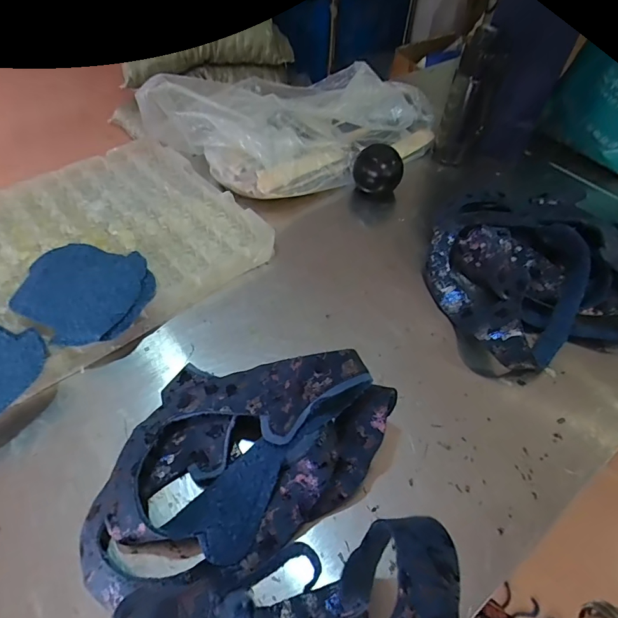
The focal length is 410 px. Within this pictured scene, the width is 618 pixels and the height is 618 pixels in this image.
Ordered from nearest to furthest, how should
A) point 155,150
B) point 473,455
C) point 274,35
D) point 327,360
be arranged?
point 327,360 → point 473,455 → point 155,150 → point 274,35

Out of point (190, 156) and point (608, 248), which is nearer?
point (608, 248)

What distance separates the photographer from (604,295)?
547 mm

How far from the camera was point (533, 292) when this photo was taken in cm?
55.7

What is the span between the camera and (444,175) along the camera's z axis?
79.9 cm

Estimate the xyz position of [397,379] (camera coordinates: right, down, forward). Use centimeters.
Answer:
(10.3, 8.3, 47.4)

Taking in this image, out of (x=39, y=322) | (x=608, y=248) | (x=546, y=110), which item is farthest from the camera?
(x=546, y=110)

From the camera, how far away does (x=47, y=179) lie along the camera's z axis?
678 mm

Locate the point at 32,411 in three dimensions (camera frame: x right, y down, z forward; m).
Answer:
(-0.304, 0.112, 0.446)

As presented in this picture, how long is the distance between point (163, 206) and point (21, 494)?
0.432 meters

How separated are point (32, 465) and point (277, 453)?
0.833ft

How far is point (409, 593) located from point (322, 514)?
18.1 cm

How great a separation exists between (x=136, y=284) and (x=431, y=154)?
1.997 ft

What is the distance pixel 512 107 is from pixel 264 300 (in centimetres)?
59.5

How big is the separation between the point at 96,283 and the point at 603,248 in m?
0.661

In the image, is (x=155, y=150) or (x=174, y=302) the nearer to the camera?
(x=174, y=302)

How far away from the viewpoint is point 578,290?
53.5 cm

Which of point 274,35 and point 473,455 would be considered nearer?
point 473,455

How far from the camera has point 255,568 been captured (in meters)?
0.349

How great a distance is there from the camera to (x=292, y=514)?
365 millimetres

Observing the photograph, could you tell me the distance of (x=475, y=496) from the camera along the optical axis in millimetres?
398

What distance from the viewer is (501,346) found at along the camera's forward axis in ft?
1.555

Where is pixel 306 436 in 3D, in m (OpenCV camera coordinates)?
(-0.003, 0.115, 0.365)
